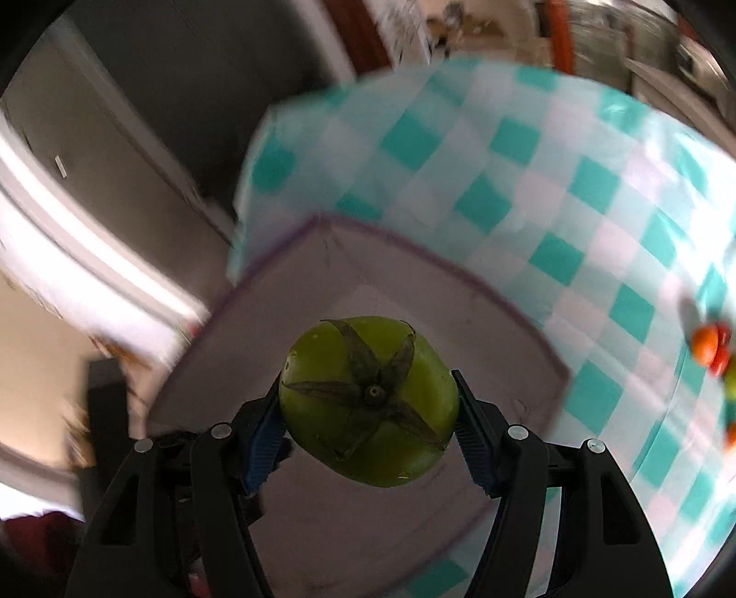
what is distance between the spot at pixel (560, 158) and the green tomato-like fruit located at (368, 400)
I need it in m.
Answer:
Close to 0.349 m.
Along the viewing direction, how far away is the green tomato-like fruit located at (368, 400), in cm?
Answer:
Estimated at 8.2 cm.
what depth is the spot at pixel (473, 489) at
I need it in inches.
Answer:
I'd estimate 7.8 in.
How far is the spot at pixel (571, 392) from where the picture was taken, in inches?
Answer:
It's about 8.3 in away.
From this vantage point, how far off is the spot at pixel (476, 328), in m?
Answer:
0.200 m, roughly.
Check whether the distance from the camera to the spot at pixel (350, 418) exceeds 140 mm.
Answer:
No.
